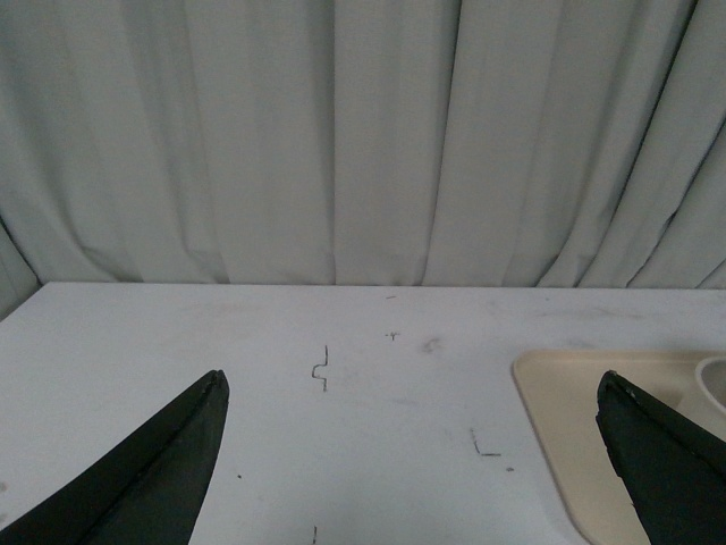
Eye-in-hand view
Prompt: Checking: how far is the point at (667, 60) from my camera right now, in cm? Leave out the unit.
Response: 44.3

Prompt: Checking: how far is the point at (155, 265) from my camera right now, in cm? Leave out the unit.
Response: 59.5

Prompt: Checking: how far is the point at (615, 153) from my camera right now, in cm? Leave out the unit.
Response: 48.8

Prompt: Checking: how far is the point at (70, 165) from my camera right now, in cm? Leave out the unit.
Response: 51.2

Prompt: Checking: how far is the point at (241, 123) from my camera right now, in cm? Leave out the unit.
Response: 47.0

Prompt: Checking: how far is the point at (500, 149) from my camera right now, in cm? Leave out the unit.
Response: 48.8

